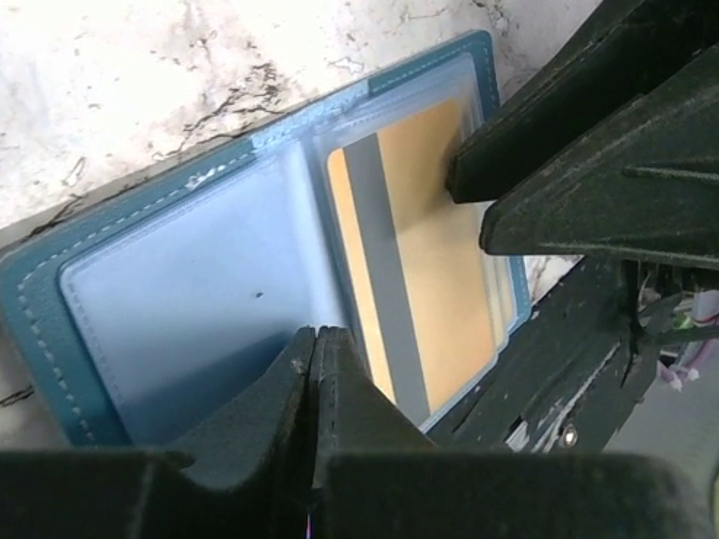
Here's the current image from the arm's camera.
From the viewpoint of this photo, the surface at 620,216 is 6.2 inches away.
Out of the surface at 73,159 and the surface at 489,262, closest to the camera is the surface at 73,159.
The depth of the surface at 321,362 is 4.6 inches.
The camera sees the surface at 253,408 at a depth of 3.7 inches.
Of the surface at 527,63 and the surface at 89,200, the more distant from the viewpoint is the surface at 527,63.
